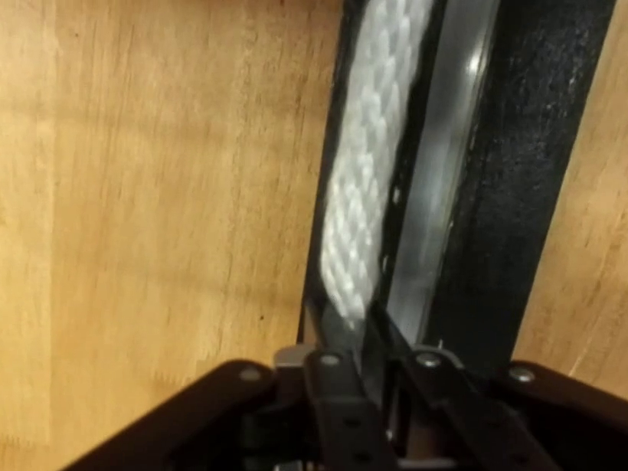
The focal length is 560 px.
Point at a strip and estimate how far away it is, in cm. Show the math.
Position in the image: (528, 146)
Endpoints: (467, 162), (560, 188)
Span in pixels = √((560 - 467)² + (188 - 162)²) = 97 px
Real span ≈ 2.6 cm
Distance = focal length × real span / span in pixels = 560 × 2.6 / 97 = 15.0 cm
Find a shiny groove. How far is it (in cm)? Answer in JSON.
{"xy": [440, 161], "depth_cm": 16.2}
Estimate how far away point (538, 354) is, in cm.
23.3
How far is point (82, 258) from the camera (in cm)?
26.3
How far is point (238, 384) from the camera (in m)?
0.12
